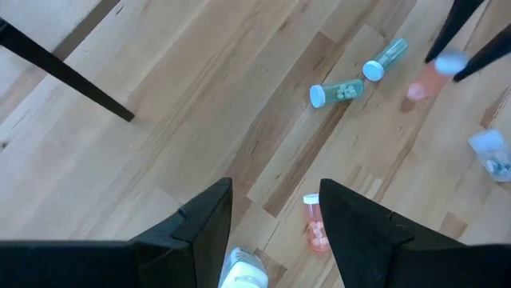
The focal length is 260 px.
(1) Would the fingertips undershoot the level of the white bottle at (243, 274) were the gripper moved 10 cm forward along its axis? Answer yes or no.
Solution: No
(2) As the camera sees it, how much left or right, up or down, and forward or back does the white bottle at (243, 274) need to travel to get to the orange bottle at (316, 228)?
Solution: 8.2 cm right, 1.7 cm up, 7.4 cm forward
